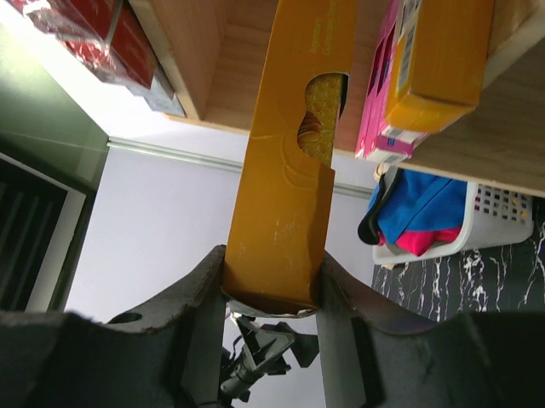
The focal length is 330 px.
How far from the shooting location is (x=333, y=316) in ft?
0.271

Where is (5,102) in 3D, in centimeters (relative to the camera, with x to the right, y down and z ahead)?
(-103.1, -40.2, 125.8)

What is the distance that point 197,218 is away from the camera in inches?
43.22

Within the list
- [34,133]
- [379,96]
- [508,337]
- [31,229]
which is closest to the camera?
[508,337]

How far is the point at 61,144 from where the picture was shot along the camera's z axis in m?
1.617

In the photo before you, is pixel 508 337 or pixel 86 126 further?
pixel 86 126

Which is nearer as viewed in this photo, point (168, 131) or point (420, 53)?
point (420, 53)

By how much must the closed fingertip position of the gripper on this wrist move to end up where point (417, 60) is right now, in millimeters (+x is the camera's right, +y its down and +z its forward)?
(84, -104, 42)

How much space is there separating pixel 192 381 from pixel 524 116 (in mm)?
434

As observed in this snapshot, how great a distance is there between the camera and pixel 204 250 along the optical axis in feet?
3.545

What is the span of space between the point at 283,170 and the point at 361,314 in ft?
0.226

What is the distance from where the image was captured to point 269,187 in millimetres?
126

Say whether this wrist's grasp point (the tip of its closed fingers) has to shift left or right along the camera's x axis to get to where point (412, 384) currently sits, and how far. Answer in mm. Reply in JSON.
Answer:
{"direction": "right", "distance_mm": 20}

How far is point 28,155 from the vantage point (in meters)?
1.887

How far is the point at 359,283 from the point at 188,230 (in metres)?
1.043

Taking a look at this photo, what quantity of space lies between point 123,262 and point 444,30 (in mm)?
1092

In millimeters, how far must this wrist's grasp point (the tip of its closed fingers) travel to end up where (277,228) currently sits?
30

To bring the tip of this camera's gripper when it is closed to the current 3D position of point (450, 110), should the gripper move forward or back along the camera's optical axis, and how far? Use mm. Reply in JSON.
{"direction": "forward", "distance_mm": 47}

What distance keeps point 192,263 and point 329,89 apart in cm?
100.4

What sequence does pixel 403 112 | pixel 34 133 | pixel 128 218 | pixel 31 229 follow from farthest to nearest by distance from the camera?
1. pixel 31 229
2. pixel 34 133
3. pixel 128 218
4. pixel 403 112

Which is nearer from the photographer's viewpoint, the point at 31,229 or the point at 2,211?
the point at 2,211

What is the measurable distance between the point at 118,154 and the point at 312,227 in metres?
1.156

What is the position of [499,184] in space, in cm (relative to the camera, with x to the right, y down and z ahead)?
(23.6, -2.5, 34.9)

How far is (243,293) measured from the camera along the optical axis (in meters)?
0.119

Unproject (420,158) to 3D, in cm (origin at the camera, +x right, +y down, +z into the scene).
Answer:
(15.2, -5.2, 34.9)

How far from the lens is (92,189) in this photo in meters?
2.492

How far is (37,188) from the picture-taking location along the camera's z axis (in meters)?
2.249
